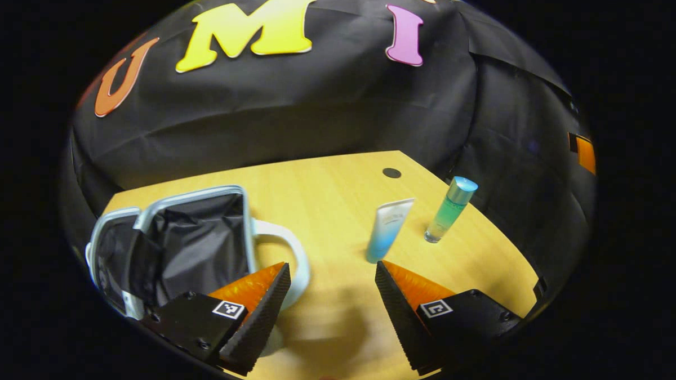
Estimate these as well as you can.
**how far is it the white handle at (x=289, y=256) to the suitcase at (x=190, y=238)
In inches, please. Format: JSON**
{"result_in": 7.5}

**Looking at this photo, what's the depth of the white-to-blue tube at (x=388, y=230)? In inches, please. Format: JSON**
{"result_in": 8.1}

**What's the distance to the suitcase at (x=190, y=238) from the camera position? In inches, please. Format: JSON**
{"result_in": 8.9}

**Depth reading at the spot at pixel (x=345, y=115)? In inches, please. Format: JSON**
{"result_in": 17.9}

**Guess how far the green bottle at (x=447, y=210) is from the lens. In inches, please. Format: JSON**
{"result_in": 9.4}

